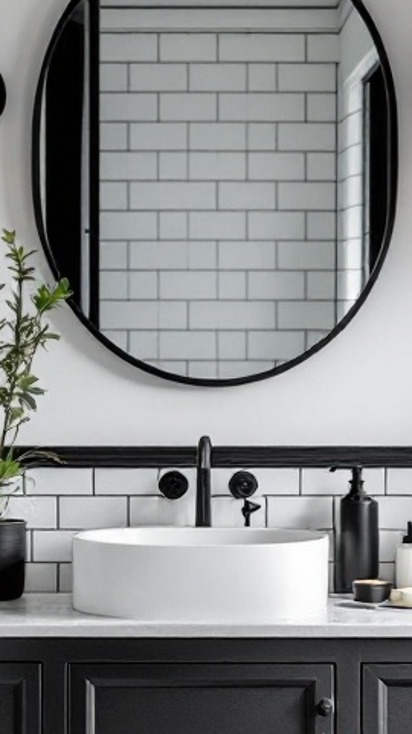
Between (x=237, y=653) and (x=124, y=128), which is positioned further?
(x=124, y=128)

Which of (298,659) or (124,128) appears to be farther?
(124,128)

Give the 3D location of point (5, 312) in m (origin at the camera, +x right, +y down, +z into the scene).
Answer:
(-0.44, -0.12, 3.00)

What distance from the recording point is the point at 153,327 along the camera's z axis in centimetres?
298

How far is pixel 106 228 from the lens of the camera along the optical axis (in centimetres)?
298

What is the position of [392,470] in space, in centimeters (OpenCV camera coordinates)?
(41, 23, 298)

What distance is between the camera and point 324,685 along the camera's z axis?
97.9 inches

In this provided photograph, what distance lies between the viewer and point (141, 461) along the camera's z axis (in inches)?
117

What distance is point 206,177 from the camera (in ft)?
9.82

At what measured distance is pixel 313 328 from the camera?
2.97 m

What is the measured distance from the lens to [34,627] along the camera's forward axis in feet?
8.14

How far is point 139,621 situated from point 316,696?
0.36 metres

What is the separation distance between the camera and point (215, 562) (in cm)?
248

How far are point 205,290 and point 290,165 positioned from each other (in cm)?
33

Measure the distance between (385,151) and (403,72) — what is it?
0.59 feet

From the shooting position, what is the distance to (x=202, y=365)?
297 centimetres

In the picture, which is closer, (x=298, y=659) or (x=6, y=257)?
(x=298, y=659)

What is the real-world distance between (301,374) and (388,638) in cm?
71

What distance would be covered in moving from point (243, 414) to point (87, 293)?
43 cm

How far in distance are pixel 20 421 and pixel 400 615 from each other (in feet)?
3.01

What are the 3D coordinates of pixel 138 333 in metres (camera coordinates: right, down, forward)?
(-0.15, -0.07, 2.98)
